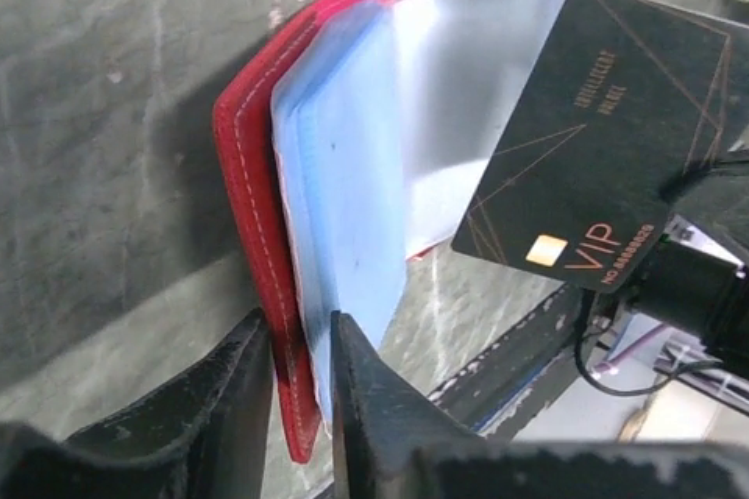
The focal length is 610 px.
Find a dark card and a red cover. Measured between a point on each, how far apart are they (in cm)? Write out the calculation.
Dark card: at (642, 89), depth ≈ 15.0 cm
Red cover: at (242, 122), depth ≈ 12.0 cm
Difference across the image ≈ 9.5 cm
Depth difference = 15.0 - 12.0 = 3.0 cm
Distance = √(difference across the image² + depth difference²) = √(9.5² + 3.0²) = 10.0 cm
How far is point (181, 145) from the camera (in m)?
0.14
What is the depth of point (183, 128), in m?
0.14
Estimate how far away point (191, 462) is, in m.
0.07
